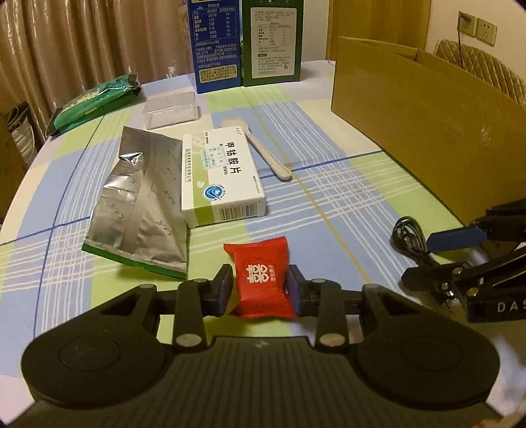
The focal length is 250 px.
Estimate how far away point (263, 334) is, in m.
0.145
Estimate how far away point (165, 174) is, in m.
0.206
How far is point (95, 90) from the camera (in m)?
0.383
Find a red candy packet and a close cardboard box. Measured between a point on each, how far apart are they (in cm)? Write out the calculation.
Red candy packet: pixel (262, 263), depth ≈ 15.2 cm
Close cardboard box: pixel (450, 128), depth ≈ 18.3 cm
Offset across the image ≈ 22.2 cm
Depth offset = 18.3 - 15.2 = 3.1 cm
Distance = sqrt(offset across the image^2 + depth offset^2) = sqrt(22.2^2 + 3.1^2) = 22.4 cm
